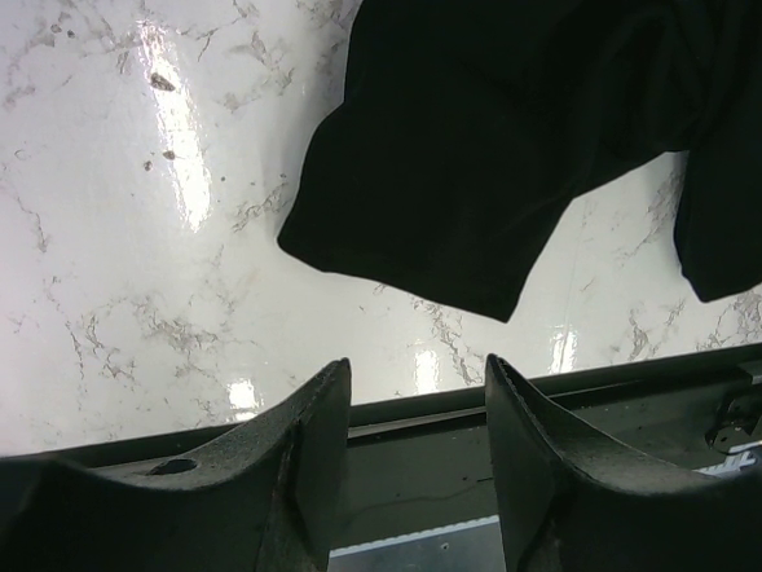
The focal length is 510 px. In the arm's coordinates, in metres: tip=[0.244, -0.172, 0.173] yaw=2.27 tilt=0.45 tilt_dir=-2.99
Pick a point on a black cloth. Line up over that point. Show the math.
Black cloth: at (493, 108)
Spot straight below the gripper: (351, 218)
Gap right in the image ≈ 0.066 m
Gap up in the image ≈ 0.057 m
Image right, in the arm's axes = (cos(yaw), sin(yaw)) = (cos(2.27), sin(2.27)) = (-0.644, 0.765)
Image up, in the arm's axes = (-sin(yaw), cos(yaw)) = (-0.765, -0.644)
Move = gap right * image right + gap up * image up = 0.066 * (-0.644, 0.765) + 0.057 * (-0.765, -0.644) = (-0.086, 0.014) m
Target = tip + move = (0.244, -0.172) + (-0.086, 0.014) = (0.158, -0.158) m
Distance to move = sqrt((-0.086)^2 + 0.014^2) = 0.087 m
Lined up before the move (within 0.02 m)? 0.087 >= 0.02, so no
